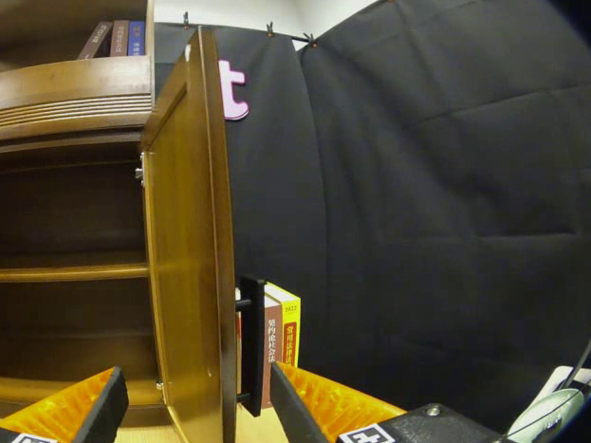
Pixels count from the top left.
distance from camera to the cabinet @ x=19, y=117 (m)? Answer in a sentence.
The cabinet @ x=19, y=117 lies at roughly 0.289 meters from the camera.

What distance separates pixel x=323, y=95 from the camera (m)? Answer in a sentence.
From where the picture was taken, pixel x=323, y=95 is about 1.172 meters away.

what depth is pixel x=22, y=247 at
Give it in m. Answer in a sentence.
The camera is separated from pixel x=22, y=247 by 0.532 meters.

